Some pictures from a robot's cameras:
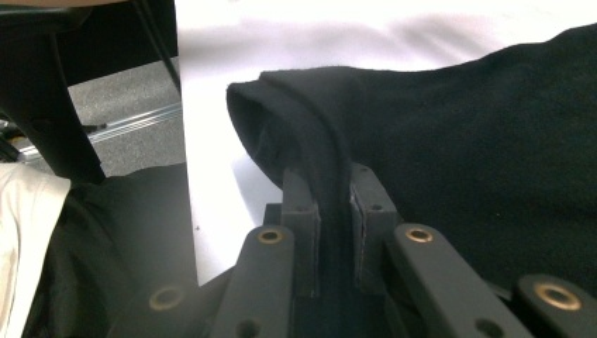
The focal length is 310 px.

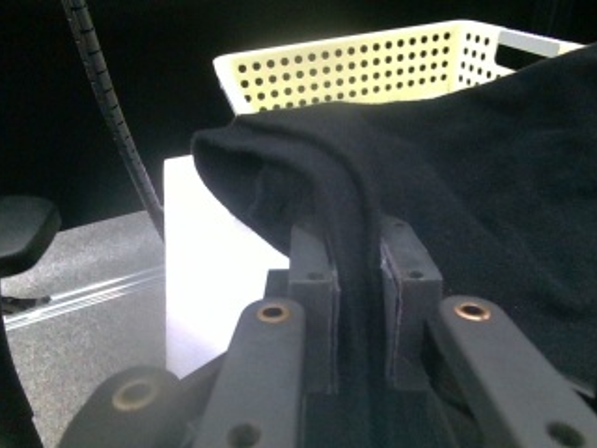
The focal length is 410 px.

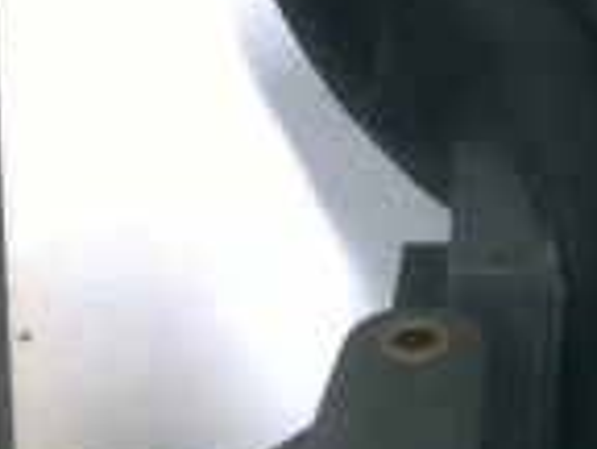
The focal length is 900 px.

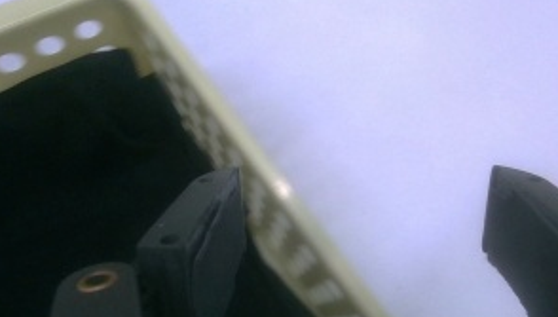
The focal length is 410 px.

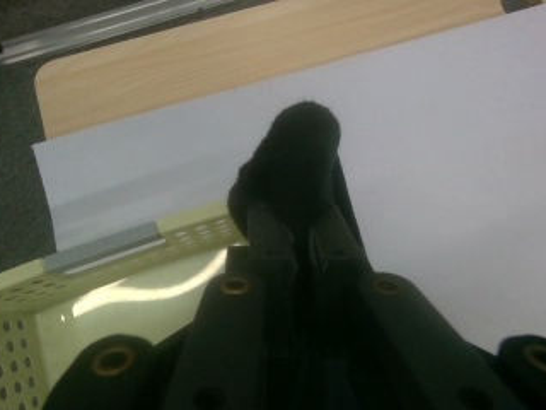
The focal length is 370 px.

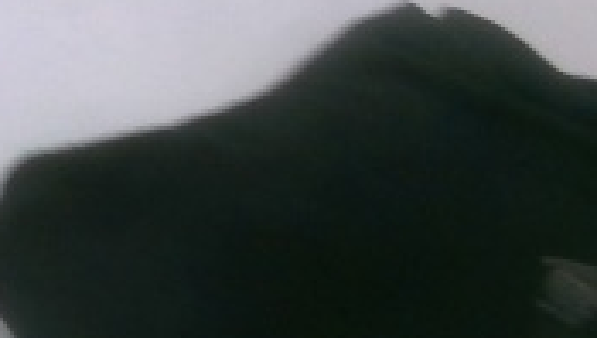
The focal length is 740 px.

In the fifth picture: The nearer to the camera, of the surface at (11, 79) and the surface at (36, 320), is the surface at (36, 320).
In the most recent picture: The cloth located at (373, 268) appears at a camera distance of eighteen centimetres.
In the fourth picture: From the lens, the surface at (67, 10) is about sixteen centimetres away.
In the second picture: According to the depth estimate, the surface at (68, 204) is one hundred twenty-eight centimetres from the camera.
